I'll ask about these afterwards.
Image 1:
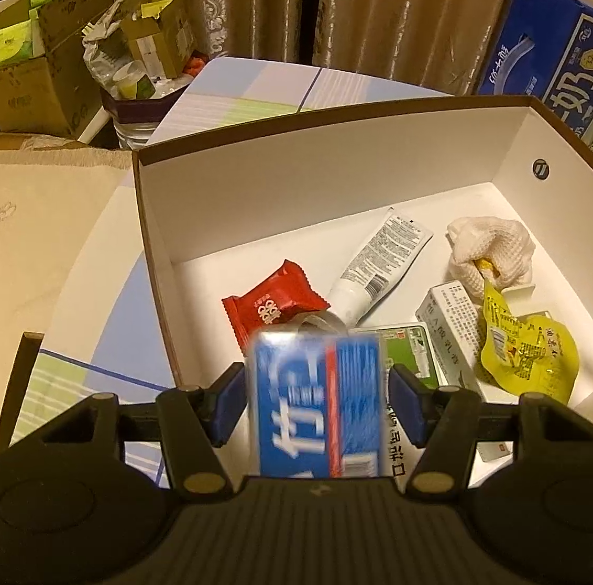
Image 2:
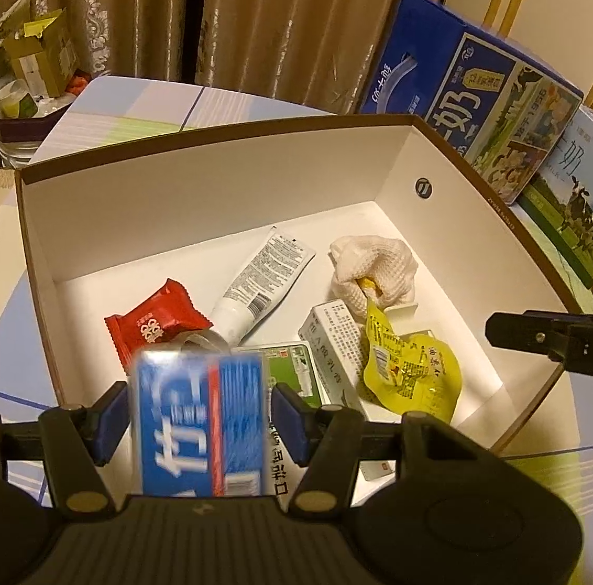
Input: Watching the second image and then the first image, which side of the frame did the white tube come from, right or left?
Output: left
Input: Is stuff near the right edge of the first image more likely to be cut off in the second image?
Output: no
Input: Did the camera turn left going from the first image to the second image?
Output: no
